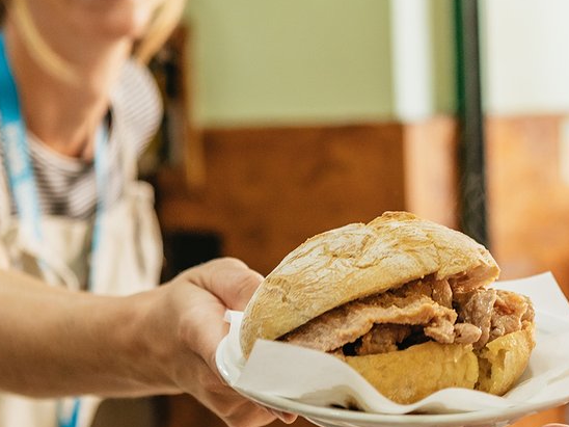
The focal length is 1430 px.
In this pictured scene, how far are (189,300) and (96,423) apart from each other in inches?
73.7

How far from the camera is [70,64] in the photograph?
1.65 metres

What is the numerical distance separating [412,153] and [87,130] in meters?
0.87

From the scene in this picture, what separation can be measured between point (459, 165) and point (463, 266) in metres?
1.64

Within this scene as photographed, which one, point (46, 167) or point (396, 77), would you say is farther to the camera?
point (396, 77)

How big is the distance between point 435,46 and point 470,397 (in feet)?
5.80

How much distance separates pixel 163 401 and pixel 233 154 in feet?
1.85

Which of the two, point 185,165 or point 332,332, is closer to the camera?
point 332,332

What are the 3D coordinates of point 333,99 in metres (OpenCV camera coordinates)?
(0.09, -0.21, 2.62)

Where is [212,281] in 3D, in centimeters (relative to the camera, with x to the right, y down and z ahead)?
(-5, 5, 106)

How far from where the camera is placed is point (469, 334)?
924 mm

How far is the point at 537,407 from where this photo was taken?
83 cm

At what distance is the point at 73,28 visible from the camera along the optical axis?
5.36ft

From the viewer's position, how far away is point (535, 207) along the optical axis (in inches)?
103

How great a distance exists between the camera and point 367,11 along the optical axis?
2.54 meters

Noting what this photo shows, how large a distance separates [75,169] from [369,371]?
91 centimetres

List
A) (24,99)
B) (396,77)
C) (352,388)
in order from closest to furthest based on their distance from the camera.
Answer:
1. (352,388)
2. (24,99)
3. (396,77)

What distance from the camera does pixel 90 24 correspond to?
63.8 inches

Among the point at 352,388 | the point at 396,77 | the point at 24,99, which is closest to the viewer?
the point at 352,388

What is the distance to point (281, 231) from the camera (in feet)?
9.01

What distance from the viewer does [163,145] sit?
296cm

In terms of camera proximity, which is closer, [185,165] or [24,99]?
[24,99]

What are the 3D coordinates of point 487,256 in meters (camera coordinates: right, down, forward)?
(0.14, 0.03, 0.96)
